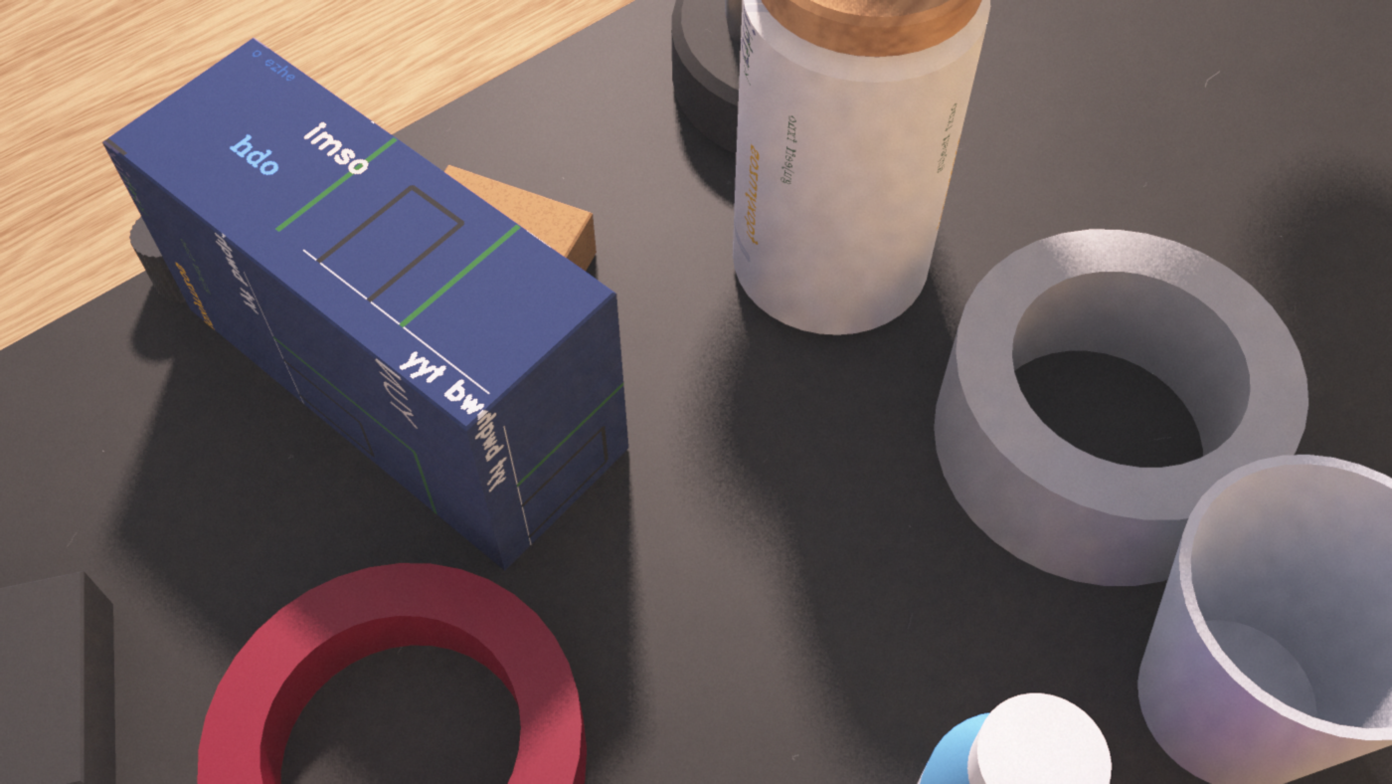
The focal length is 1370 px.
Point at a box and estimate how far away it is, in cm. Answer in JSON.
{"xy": [383, 295], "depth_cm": 40.3}
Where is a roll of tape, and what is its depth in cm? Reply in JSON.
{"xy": [1141, 325], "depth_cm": 48.4}
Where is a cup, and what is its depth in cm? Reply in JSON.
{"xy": [1279, 623], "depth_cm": 43.5}
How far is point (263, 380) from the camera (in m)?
0.497
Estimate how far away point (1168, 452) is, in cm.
48.2
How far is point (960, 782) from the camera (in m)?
0.326
